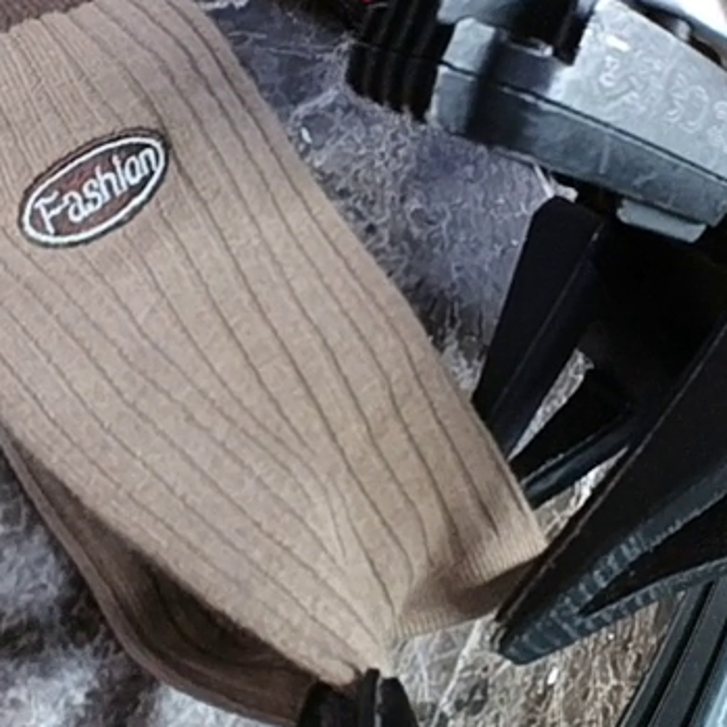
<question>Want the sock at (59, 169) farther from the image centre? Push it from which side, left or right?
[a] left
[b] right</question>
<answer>[b] right</answer>
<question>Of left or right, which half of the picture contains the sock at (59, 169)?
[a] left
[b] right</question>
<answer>[a] left</answer>
